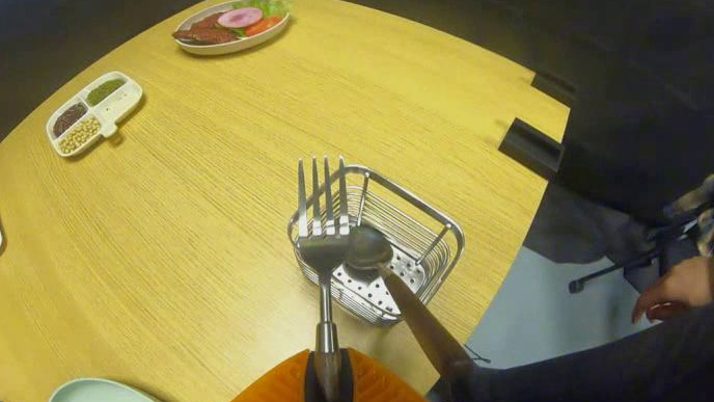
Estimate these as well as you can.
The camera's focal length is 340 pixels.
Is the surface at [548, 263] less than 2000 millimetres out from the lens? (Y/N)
Y.
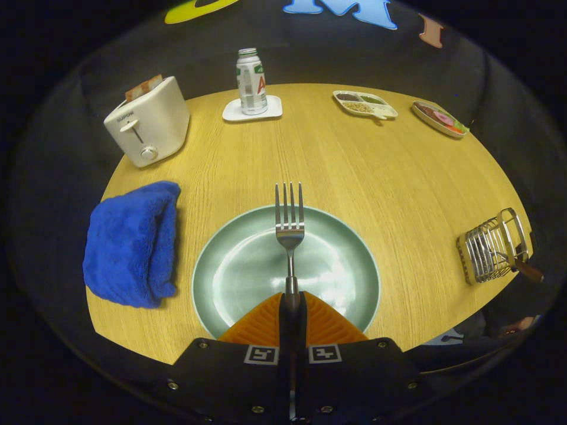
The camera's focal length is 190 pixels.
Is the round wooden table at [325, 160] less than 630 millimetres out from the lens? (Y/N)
Y.
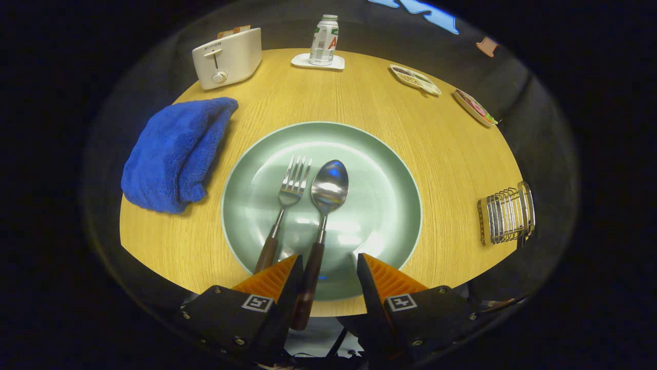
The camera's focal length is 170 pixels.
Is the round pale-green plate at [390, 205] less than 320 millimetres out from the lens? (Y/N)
Y.
